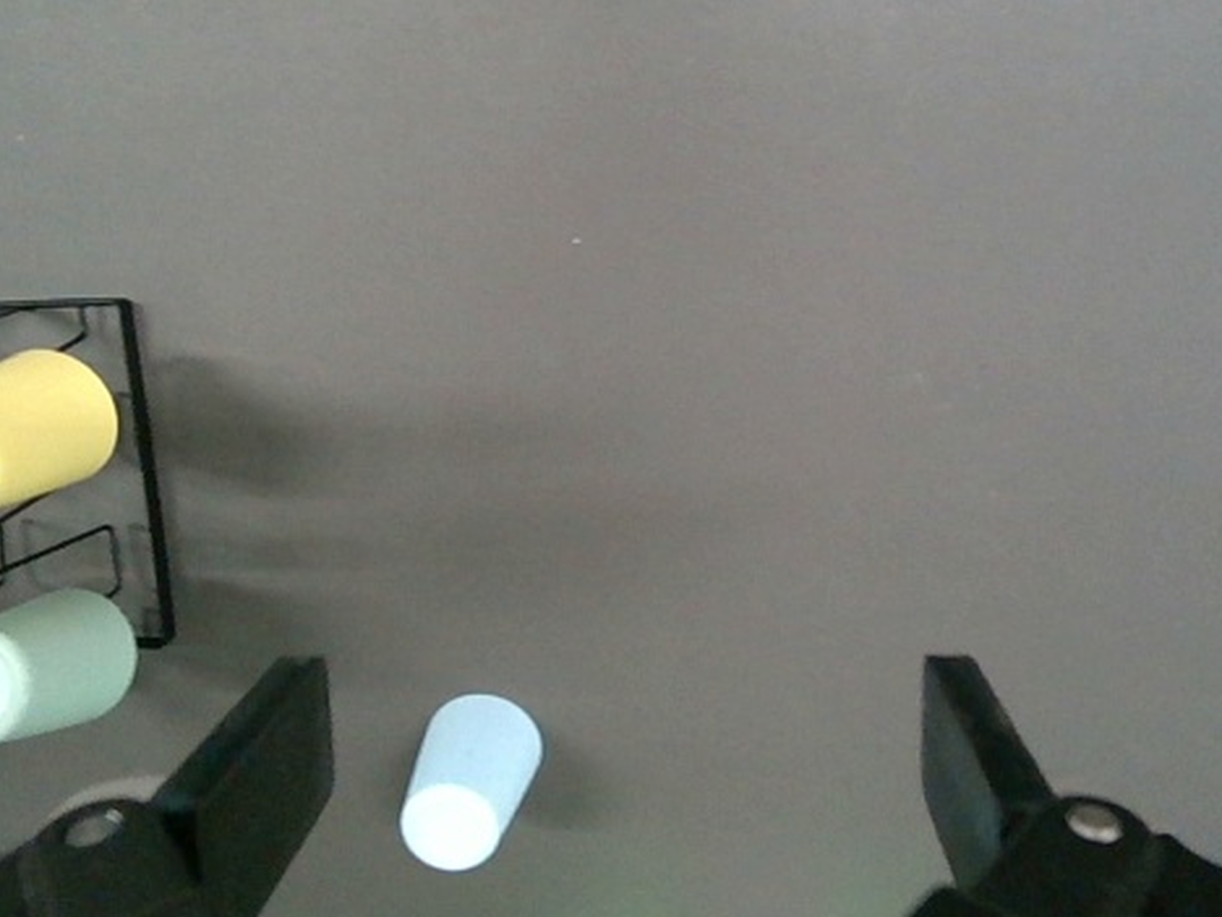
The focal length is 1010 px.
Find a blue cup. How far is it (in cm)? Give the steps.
Location: (471, 779)
Edge pixels: (415, 756), (518, 807)
Span in pixels = sqrt((518 - 415)**2 + (807 - 756)**2) = 115 px
Physical span ~ 7.0 cm
Depth = focal length * physical span / span in pixels = 1010 * 7.0 / 115 = 61.5 cm
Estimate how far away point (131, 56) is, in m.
0.579
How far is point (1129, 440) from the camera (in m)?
0.600
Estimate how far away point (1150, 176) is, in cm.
56.7
